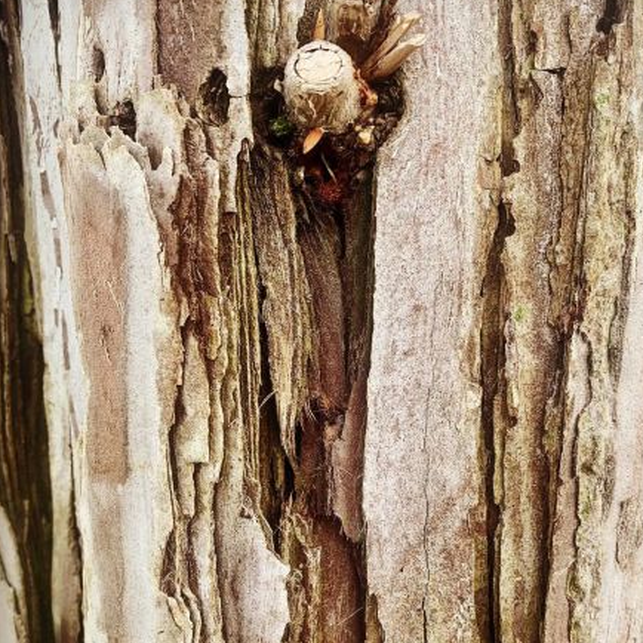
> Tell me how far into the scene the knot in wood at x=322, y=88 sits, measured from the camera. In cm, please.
about 38.9cm
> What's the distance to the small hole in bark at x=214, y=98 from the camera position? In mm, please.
about 406mm
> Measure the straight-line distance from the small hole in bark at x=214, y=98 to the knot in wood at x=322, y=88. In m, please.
about 0.045m
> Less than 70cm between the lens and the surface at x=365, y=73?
yes
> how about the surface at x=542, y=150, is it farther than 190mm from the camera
yes
